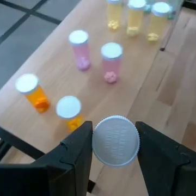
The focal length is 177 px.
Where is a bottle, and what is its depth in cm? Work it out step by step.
Pixel: (115, 140)
Edge pixels: (116, 115), (116, 166)
Size in the image = 166 - 115 = 51 px
Actual size ≈ 2.7 cm
Depth = focal length * actual size / size in the image = 177 * 2.7 / 51 = 9.4 cm
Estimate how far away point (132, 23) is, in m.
0.300
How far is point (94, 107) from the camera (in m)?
0.255
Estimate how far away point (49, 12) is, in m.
1.920
